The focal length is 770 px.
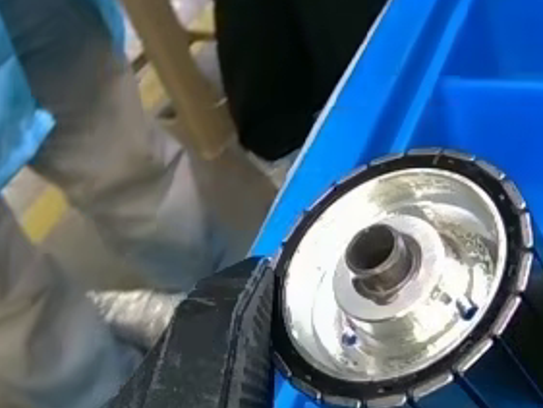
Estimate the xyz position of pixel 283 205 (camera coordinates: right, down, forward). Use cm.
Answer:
(0.3, 0.1, 16.9)

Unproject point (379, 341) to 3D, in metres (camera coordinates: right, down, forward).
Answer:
(0.013, 0.016, 0.087)

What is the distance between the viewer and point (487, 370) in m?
0.081

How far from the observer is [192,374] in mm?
73

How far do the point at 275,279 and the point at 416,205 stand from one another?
0.069 feet

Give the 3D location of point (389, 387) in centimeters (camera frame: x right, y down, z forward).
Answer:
(1.3, 2.0, 8.2)

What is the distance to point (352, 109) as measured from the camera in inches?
7.23

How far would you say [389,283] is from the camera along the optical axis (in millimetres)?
88

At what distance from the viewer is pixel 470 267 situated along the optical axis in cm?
8.8

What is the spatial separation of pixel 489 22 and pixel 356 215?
0.153m

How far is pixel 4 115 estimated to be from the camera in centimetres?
70.7

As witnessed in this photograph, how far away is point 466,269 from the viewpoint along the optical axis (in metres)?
0.088

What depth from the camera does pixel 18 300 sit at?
0.875m

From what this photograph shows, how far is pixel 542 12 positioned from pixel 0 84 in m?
0.575

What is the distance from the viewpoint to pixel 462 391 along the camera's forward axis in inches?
3.19
